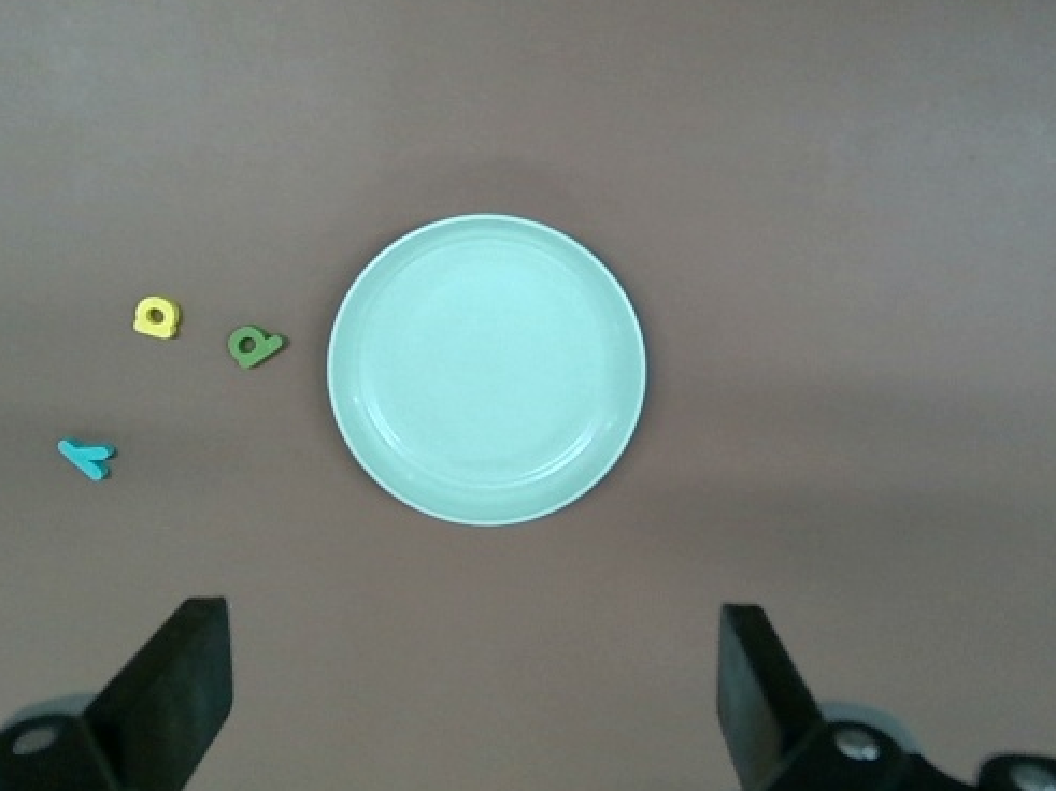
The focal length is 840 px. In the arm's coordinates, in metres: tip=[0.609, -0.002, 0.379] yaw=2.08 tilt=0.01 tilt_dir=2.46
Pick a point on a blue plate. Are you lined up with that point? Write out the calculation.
Blue plate: pixel (484, 368)
Where the gripper would land: (508, 346)
Gap right in the picture ≈ -0.016 m
Gap up in the picture ≈ -0.014 m
Picture right, in the arm's axes = (cos(yaw), sin(yaw)) = (cos(2.08), sin(2.08)) = (-0.487, 0.873)
Picture up, in the arm's axes = (-sin(yaw), cos(yaw)) = (-0.873, -0.487)
Move = gap right × picture right + gap up × picture up = -0.016 × (-0.487, 0.873) + (-0.014) × (-0.873, -0.487) = (0.020, -0.007) m
New position = tip + move = (0.609, -0.002) + (0.020, -0.007) = (0.629, -0.009) m
Length of the move = √(0.020² + (-0.007)²) = 0.021 m
Lined up (within 0.02 m)? 0.021 ≥ 0.02, so no
